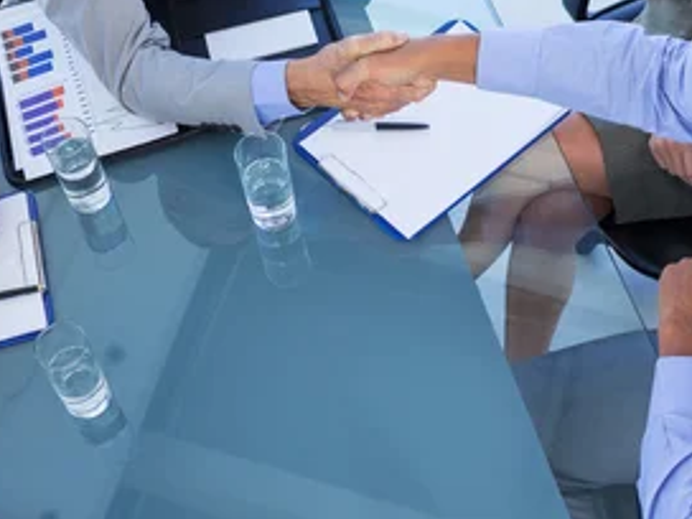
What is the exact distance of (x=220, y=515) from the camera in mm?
1427

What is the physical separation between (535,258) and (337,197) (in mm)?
307

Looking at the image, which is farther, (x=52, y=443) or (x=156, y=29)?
(x=156, y=29)

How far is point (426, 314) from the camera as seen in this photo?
1.55m

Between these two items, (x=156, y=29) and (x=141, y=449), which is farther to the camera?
(x=156, y=29)

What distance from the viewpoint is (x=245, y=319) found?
159cm

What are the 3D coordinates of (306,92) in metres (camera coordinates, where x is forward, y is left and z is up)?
(1.71, 0.06, 0.25)

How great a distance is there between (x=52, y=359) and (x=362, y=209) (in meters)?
0.49

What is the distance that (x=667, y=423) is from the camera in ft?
4.51

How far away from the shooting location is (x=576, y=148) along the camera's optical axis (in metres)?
1.95

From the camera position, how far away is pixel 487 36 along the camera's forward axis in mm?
1667

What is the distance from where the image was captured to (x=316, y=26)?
1.84 m

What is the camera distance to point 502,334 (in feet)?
5.02

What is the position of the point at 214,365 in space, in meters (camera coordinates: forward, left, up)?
(1.55, 0.18, -0.14)

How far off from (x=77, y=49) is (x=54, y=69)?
74 mm

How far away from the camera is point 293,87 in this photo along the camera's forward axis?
171cm

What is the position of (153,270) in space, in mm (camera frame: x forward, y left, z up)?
(1659, 283, -16)

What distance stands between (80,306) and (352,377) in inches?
16.5

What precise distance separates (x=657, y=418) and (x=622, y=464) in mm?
87

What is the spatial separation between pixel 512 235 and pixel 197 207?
1.57 ft
